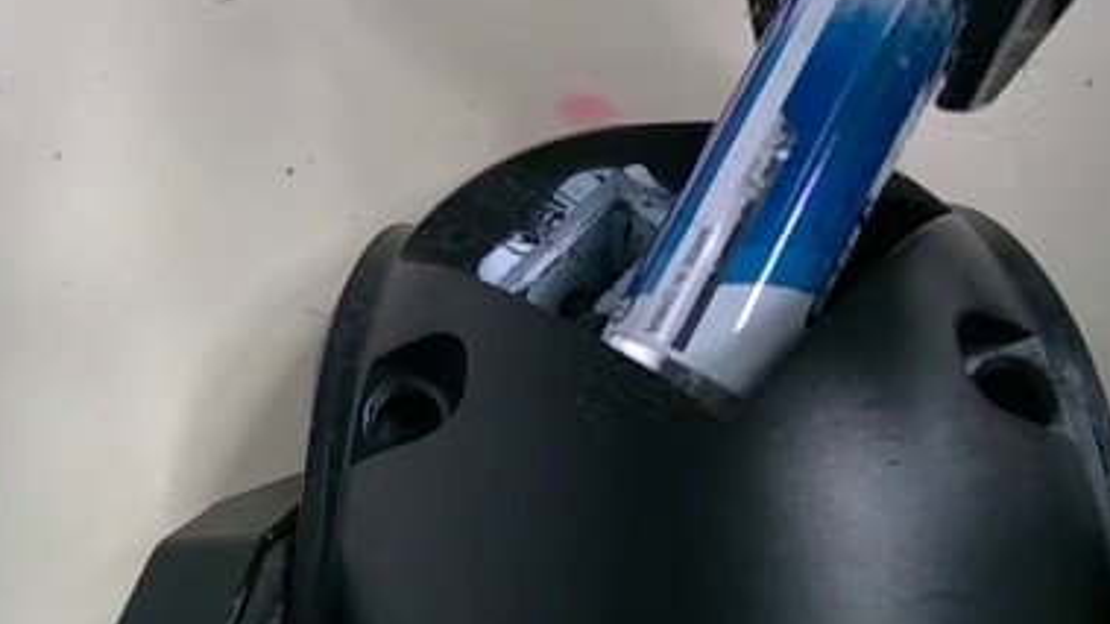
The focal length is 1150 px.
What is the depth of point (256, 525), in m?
0.082
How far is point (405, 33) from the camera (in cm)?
13.6
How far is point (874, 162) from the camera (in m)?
0.082
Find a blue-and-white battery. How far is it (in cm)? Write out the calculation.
Pixel: (789, 177)
Edge pixels: (736, 93), (888, 176)
Span in pixels = √((888 - 736)² + (176 - 93)²) = 173 px
Real span ≈ 1.2 cm
Distance from the camera = focal length · real span / span in pixels = 1150 · 1.2 / 173 = 8.0 cm
